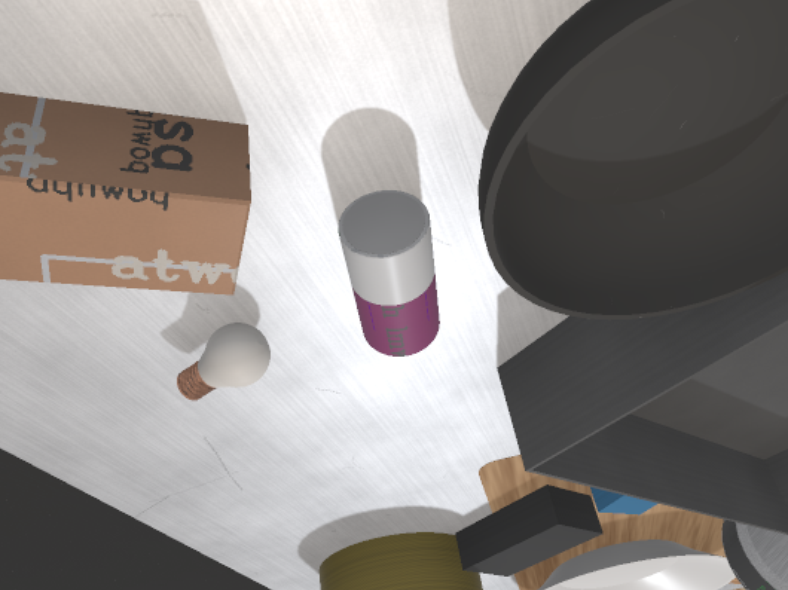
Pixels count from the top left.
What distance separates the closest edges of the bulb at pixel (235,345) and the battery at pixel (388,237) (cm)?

3.3 cm.

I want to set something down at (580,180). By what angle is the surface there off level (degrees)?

0 degrees.

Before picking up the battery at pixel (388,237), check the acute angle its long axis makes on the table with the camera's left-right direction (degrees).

84 degrees.

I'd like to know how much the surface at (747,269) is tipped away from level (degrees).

86 degrees.

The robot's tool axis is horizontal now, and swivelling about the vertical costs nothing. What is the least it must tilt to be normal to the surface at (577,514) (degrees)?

0 degrees.

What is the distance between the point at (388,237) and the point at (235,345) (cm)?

7.0 cm.

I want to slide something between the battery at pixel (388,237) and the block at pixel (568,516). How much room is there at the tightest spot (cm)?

19.9 cm.

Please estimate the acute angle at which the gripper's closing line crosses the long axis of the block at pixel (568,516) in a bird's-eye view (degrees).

51 degrees.

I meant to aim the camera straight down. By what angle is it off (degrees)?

52 degrees.

